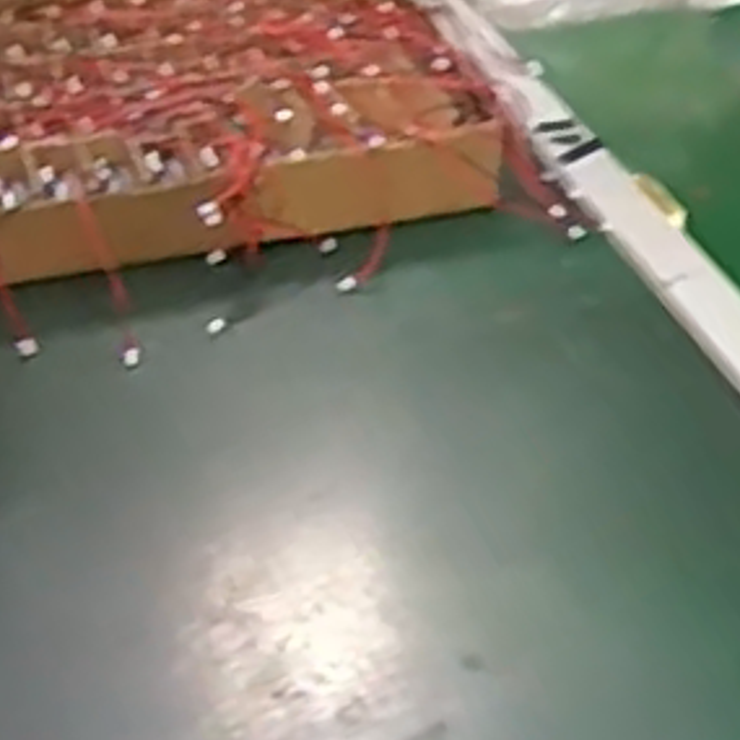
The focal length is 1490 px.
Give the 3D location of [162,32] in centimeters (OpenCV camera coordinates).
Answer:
(-14.3, -23.1, 101.3)

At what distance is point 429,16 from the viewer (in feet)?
3.400

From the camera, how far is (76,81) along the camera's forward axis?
95.6 centimetres

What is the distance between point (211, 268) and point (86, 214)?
0.258 feet

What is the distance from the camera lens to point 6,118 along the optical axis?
919 millimetres

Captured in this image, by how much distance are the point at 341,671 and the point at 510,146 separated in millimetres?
378

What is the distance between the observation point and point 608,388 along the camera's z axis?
76.7 centimetres

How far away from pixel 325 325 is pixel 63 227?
16.0 cm

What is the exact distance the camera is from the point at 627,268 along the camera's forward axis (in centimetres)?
83.8

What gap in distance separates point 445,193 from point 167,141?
0.551 feet

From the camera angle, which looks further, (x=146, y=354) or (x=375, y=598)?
(x=146, y=354)

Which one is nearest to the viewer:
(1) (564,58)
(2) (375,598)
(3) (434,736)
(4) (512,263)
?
(3) (434,736)

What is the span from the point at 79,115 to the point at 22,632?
1.209ft

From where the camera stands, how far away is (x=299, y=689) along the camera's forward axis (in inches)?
24.12

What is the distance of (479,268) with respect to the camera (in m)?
0.851

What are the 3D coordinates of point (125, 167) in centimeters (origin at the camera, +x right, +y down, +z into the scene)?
(-14.2, -11.8, 86.7)

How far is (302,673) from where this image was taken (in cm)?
61.8

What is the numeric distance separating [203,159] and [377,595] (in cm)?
31.9

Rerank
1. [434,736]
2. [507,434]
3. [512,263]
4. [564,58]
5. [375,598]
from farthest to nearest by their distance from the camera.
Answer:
[564,58], [512,263], [507,434], [375,598], [434,736]

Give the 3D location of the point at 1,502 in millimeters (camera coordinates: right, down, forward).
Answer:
(-177, 63, 733)

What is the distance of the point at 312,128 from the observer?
864 mm

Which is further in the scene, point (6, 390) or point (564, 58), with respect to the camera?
point (564, 58)

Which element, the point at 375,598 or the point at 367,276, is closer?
the point at 375,598
